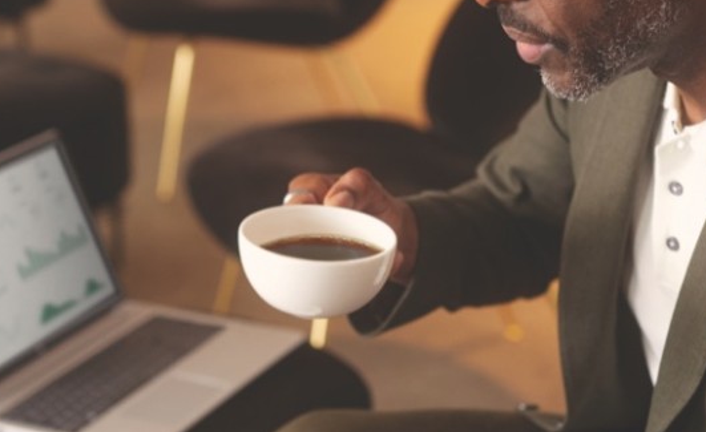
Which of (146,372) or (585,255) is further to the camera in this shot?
(146,372)

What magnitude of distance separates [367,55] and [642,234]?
4020 millimetres

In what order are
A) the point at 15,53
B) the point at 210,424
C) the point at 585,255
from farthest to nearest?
the point at 15,53 > the point at 210,424 > the point at 585,255

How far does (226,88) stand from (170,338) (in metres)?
2.98

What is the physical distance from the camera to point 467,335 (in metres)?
3.67

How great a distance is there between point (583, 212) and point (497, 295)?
21cm

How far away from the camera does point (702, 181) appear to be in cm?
171

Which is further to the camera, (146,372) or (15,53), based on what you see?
(15,53)

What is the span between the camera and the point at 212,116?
16.6ft

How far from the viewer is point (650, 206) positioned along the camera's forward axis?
1789mm

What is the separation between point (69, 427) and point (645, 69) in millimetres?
853

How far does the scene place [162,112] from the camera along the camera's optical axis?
5.11m

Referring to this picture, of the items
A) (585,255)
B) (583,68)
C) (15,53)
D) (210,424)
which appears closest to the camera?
(583,68)

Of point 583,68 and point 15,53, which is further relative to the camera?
point 15,53

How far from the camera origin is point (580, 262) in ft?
6.00

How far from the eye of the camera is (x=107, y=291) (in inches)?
97.5

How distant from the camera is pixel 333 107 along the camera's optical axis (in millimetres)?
5142

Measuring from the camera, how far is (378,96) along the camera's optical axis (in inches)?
209

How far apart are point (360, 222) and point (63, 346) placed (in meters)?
0.77

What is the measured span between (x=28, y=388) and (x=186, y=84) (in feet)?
7.90

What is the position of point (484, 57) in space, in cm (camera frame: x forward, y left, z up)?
(332, -25, 30)

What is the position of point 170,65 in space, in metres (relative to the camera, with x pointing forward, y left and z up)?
(5.61, 0.58, 0.48)

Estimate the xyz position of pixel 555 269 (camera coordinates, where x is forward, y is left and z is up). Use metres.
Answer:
(2.05, -0.23, -0.06)
